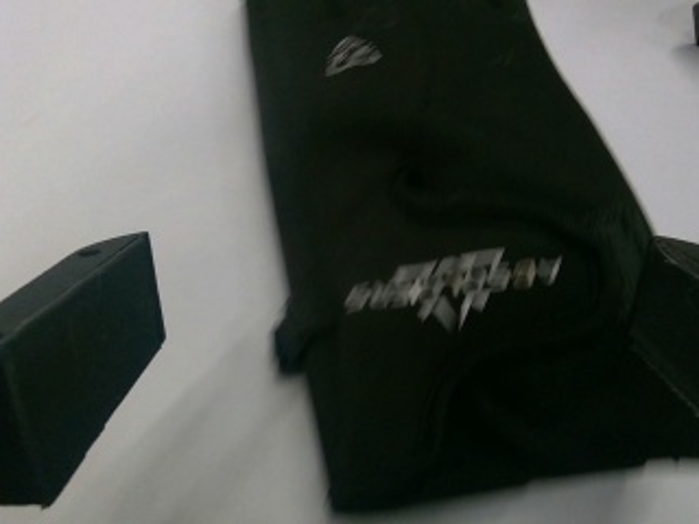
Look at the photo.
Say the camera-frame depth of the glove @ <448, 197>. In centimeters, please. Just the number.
11.2
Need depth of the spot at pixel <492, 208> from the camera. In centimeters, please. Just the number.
11.2
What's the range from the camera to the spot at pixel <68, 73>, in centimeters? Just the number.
17.0
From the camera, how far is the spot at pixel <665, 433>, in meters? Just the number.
0.097
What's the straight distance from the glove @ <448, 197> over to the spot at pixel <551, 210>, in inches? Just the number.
1.1
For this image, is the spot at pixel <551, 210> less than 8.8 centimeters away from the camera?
no
